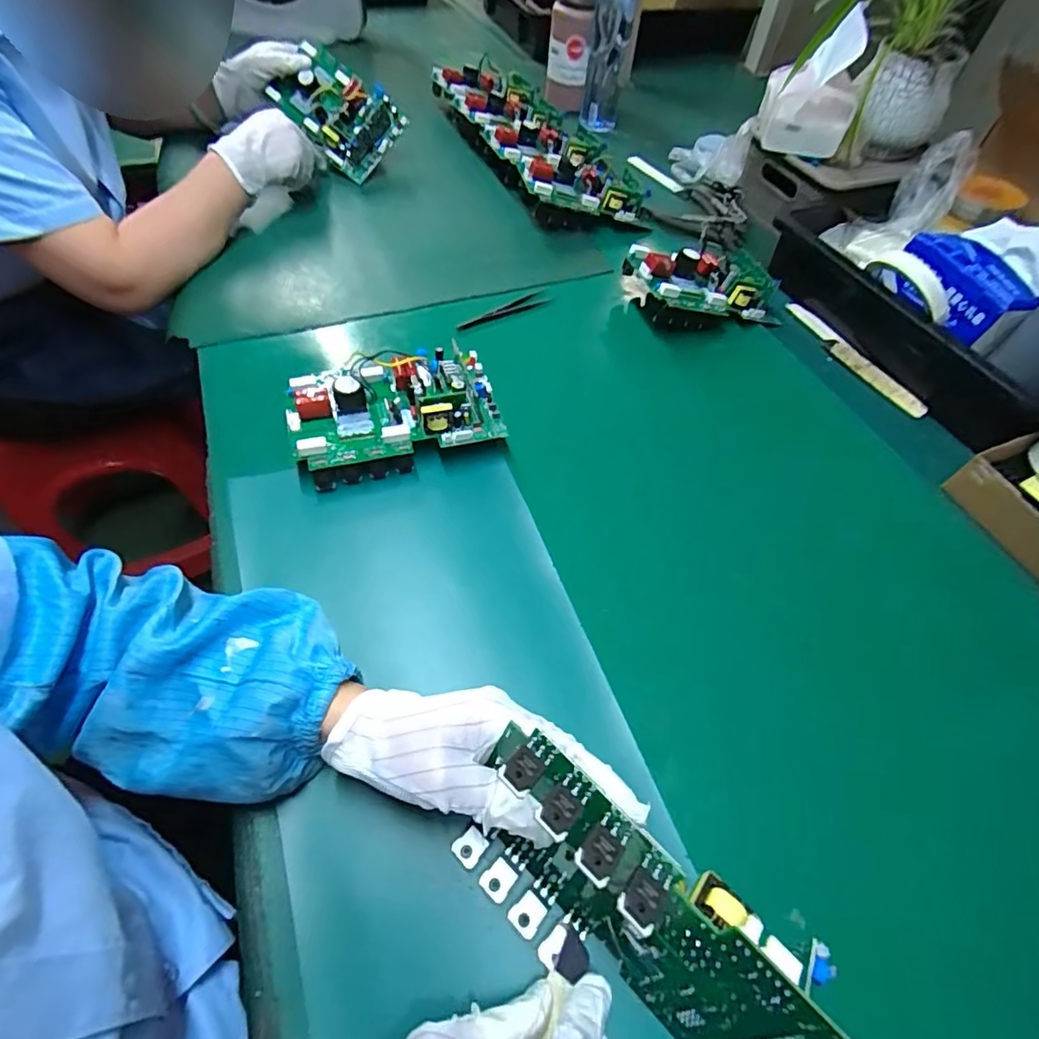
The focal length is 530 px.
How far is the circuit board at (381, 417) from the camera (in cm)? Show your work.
Opposite edges: (292, 446), (489, 379)
Real span across the line of sight: about 18.3 cm
Apparent span = sqrt((489 - 292)^2 + (446 - 379)^2) = 208 px
Distance from the camera = focal length * real span / apparent span = 530 * 18.3 / 208 = 46.6 cm
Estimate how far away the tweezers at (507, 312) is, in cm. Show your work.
Opposite edges: (456, 329), (544, 296)
Real span across the line of sight: about 10.6 cm
Apparent span = sqrt((544 - 456)^2 + (329 - 296)^2) = 94 px
Distance from the camera = focal length * real span / apparent span = 530 * 10.6 / 94 = 59.8 cm
